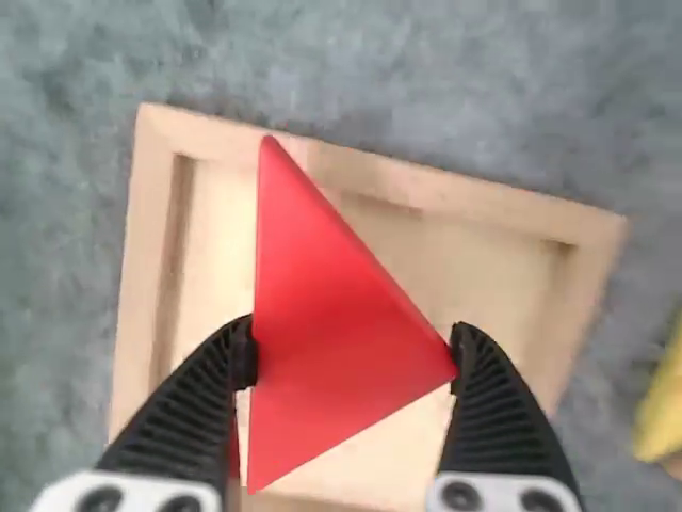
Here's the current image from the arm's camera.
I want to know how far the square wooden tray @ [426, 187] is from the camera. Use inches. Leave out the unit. 5.2
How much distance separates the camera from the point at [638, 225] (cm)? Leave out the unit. 13.7
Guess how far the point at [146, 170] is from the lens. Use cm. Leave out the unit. 13.2
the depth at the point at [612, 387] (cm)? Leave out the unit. 15.4
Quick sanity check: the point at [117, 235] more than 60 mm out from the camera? Yes.
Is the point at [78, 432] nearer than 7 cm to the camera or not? No.
